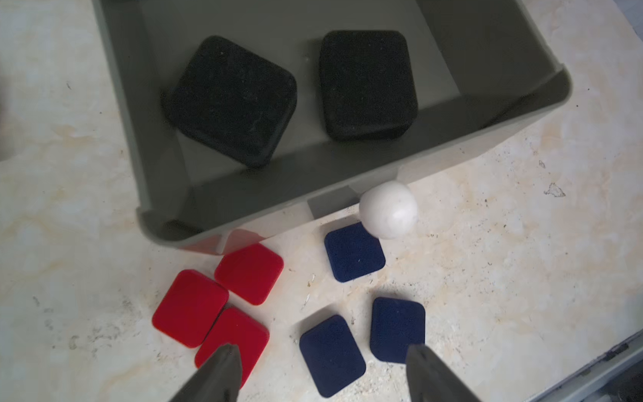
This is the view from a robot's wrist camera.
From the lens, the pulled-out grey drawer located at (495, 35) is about 0.147 metres away.
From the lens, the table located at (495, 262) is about 0.314 metres away.
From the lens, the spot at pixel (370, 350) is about 0.275 metres away.
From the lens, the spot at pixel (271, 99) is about 0.139 metres away.
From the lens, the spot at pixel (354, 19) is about 0.176 metres away.
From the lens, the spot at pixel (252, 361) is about 0.239 metres away.
